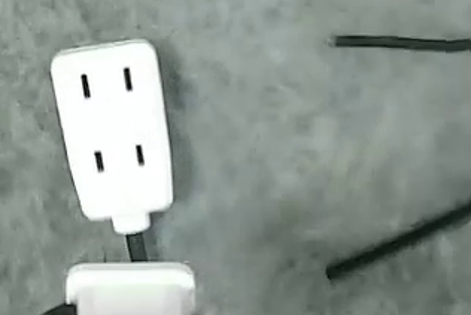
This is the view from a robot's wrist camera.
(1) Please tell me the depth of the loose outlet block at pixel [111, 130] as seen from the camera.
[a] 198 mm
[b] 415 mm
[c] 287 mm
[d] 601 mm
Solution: a
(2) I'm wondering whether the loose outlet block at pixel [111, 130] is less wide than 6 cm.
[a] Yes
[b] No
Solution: a
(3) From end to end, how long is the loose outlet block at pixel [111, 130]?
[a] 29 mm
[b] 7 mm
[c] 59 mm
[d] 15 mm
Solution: c
